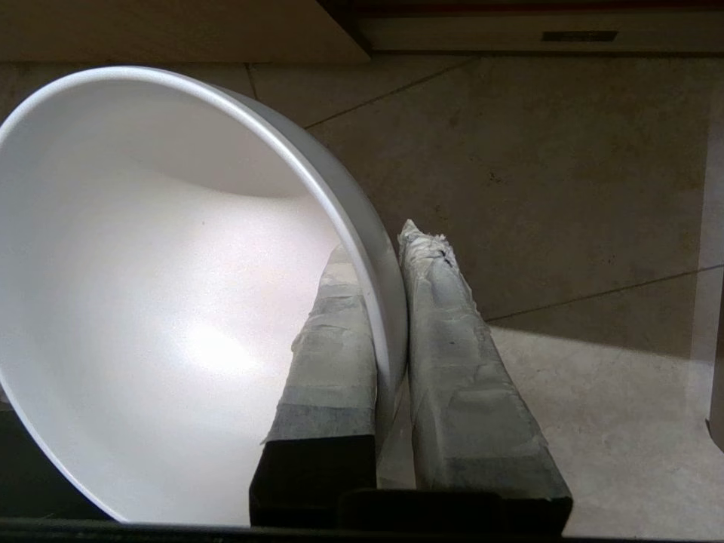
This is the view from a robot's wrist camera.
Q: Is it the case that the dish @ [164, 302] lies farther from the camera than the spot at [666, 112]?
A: no
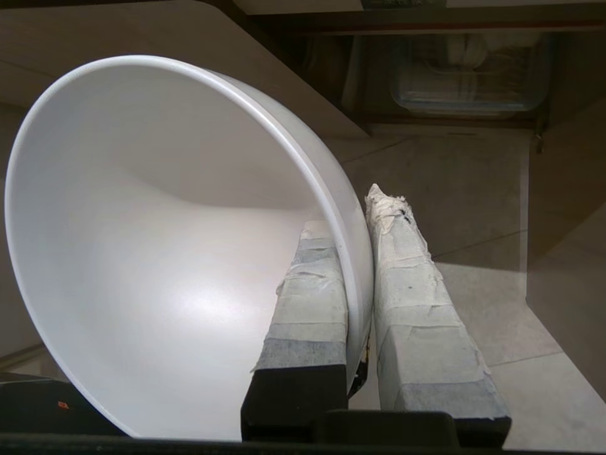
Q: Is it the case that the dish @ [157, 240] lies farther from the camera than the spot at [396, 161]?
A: no
